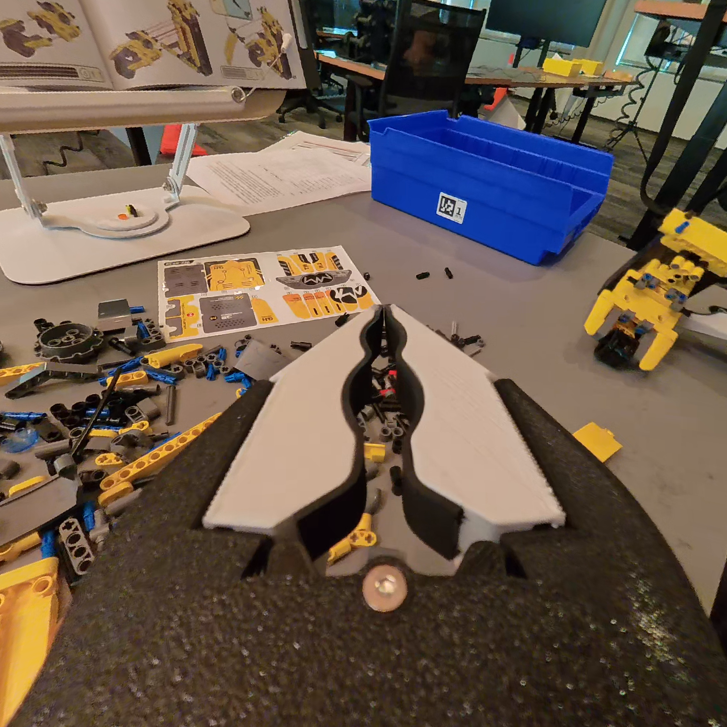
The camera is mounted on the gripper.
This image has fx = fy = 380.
**Question:** How big is the depth gap between the point at (487, 285) and the point at (377, 468), in cm? Digits only.
**Answer:** 17.4

**Question:** Which is further into the scene, the point at (337, 459) or the point at (385, 126)?
**Answer:** point at (385, 126)

**Question:** how much behind the point at (434, 404) is the point at (516, 203)
In cm, please. Digits only.
**Answer:** 33.2

**Question:** How far is the point at (434, 404) from the point at (385, 126), in cm? Digits only.
**Answer:** 54.2

**Question:** Camera distance of the point at (93, 448), in cm? Digits only.
**Answer:** 23.0

**Question:** What distance separates the point at (93, 448) from the point at (337, 459), in cm? Digits only.
**Answer:** 21.4

**Question:** How far are the point at (487, 285) and the point at (516, 203) from each other, in cm? Digits only.
**Answer:** 10.7

